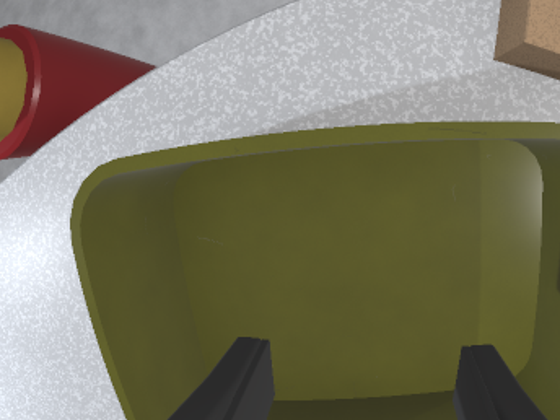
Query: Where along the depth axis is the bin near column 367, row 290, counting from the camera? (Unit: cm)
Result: 20.3
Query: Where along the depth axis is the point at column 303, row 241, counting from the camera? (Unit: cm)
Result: 20.5
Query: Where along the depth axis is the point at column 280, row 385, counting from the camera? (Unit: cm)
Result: 22.3
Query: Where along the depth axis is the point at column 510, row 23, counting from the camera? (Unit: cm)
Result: 15.1
